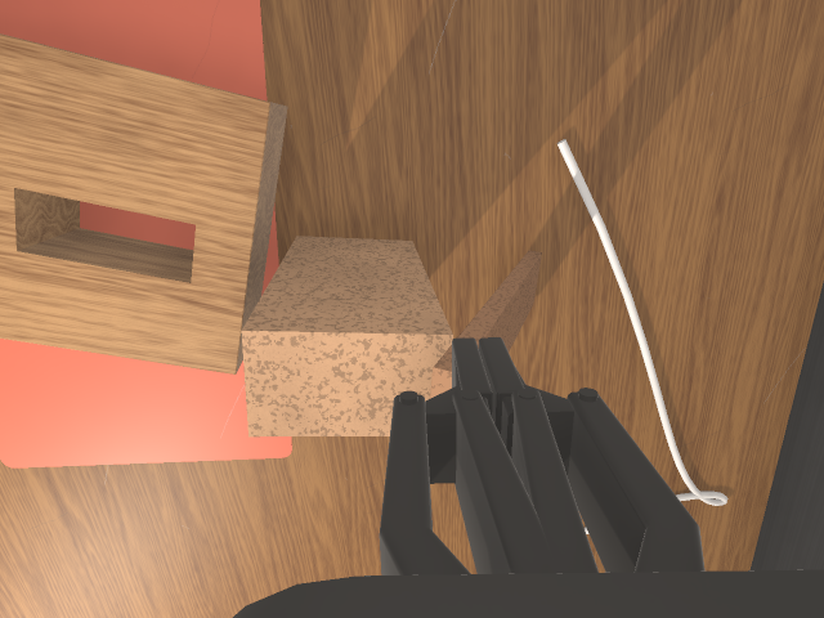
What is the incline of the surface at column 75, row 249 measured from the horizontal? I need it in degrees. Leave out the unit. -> 90
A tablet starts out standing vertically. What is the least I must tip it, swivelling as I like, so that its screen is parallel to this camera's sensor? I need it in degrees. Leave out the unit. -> 68
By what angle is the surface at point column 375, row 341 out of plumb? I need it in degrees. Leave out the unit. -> 90
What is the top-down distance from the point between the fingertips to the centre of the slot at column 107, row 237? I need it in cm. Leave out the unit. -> 18.2
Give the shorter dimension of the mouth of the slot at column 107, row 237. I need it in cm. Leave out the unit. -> 3.6
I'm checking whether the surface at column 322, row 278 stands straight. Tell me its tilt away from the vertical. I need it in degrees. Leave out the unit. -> 0
